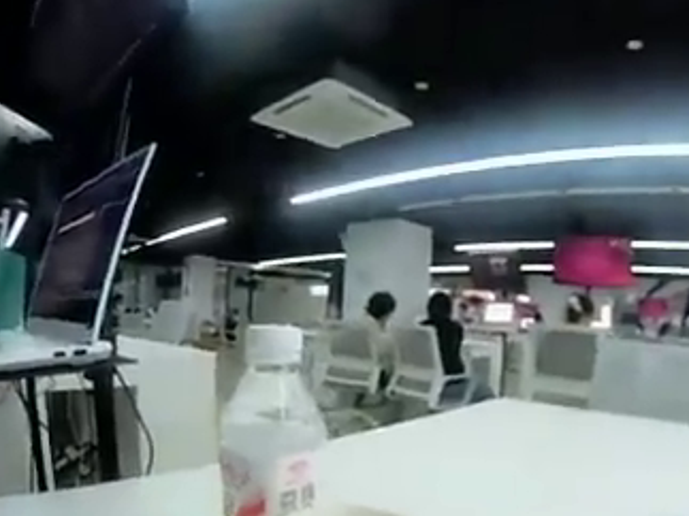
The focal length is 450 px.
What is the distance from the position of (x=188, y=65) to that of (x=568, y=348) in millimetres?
3127

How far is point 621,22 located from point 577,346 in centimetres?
198.4

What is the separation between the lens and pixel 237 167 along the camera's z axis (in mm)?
4833

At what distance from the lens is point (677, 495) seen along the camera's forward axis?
14.48 inches

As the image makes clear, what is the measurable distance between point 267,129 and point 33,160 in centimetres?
295.2

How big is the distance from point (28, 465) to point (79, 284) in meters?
1.36

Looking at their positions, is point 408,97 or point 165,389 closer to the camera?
point 165,389

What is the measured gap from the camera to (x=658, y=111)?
2899mm

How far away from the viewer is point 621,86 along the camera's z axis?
2.74 meters

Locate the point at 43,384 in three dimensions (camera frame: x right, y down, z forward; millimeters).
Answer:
(-1139, 416, 1386)

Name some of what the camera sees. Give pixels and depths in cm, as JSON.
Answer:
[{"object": "bottle", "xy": [269, 470], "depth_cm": 21.5}]

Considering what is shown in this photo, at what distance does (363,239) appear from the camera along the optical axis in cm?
509.0

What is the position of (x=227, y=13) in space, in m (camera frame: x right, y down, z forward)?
(-0.714, -1.565, 2.486)

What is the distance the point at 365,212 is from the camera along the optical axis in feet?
17.57

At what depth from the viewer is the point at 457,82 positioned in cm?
318.7

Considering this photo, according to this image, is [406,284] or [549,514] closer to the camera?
[549,514]

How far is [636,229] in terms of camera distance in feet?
13.73

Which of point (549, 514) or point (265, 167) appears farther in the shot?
point (265, 167)
